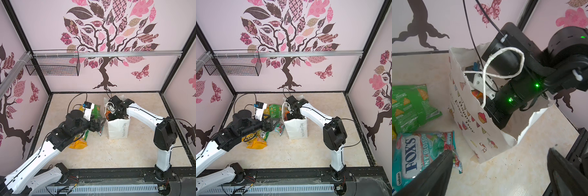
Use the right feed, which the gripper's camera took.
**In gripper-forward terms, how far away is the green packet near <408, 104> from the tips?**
Something like 0.215 metres.

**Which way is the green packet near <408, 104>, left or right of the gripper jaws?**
Left, that's it.

